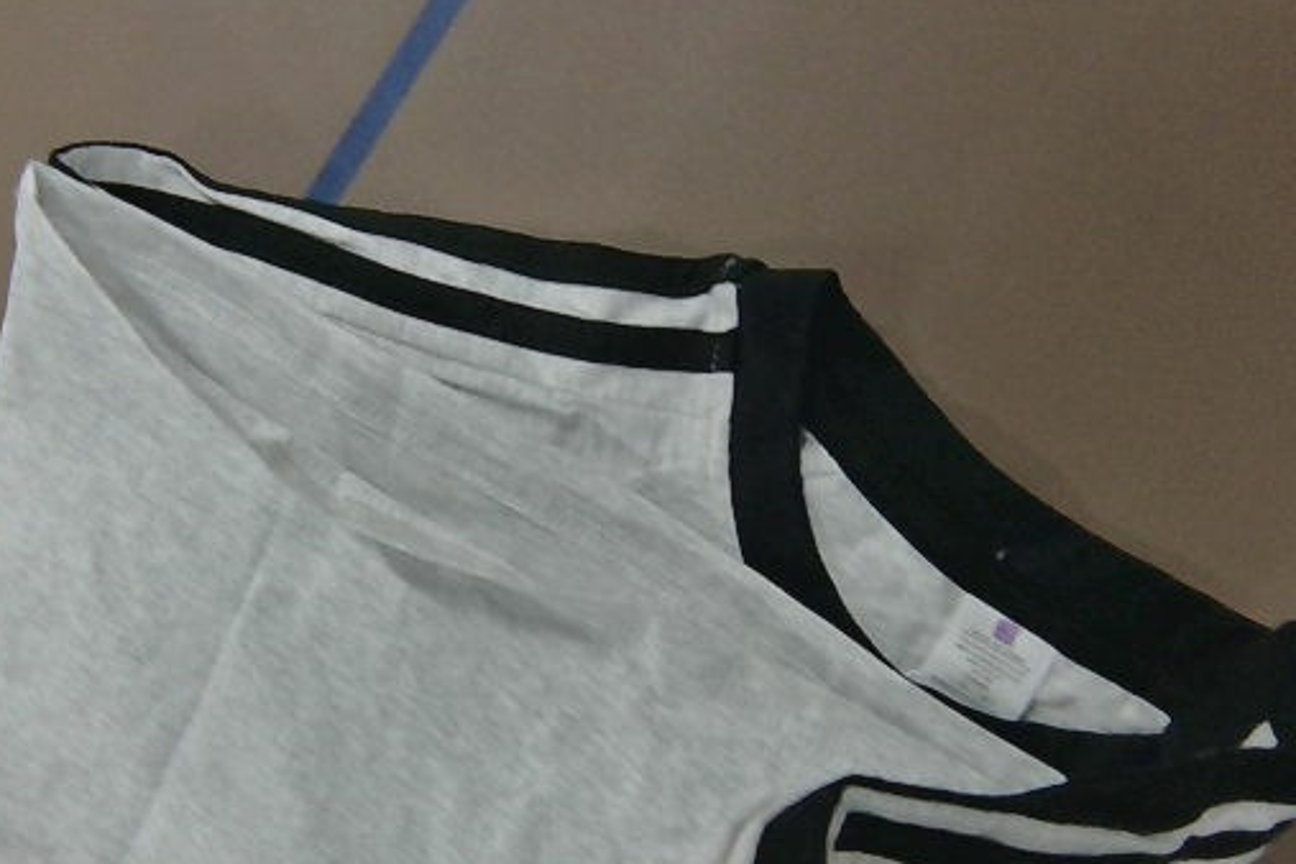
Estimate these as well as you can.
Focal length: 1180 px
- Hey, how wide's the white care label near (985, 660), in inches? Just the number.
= 1.0
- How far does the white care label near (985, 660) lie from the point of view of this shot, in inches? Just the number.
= 11.6
